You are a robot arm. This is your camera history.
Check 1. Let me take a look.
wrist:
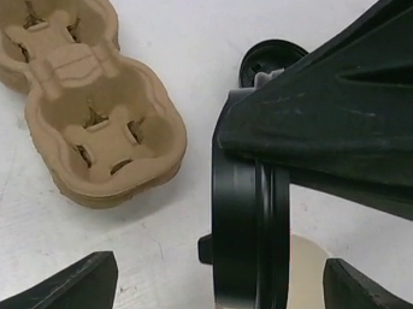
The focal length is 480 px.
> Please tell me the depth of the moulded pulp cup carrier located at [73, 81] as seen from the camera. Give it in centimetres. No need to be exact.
37
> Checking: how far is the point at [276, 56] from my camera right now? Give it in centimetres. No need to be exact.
48
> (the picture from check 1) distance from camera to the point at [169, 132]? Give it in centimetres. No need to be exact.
37
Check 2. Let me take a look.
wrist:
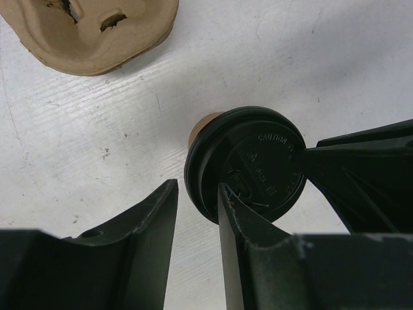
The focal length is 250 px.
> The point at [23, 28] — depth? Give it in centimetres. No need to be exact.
15
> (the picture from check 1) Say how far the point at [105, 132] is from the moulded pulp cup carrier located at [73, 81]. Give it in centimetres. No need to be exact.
5
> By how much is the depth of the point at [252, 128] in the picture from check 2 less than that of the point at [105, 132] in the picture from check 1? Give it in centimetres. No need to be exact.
24
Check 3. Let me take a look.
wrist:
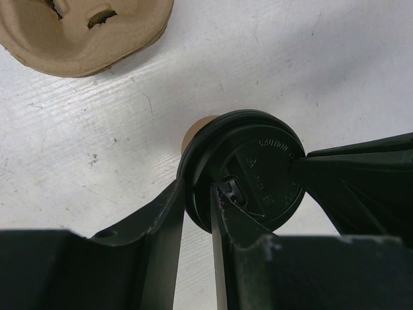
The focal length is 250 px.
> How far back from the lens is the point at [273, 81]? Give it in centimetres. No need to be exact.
25
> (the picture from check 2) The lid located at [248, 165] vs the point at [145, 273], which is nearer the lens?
point at [145, 273]
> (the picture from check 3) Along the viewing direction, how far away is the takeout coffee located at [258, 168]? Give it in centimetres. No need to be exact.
15
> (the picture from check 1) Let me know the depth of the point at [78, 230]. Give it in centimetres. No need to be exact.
39
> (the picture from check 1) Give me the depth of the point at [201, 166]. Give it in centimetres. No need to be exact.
43
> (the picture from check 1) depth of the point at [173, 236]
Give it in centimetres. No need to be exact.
40
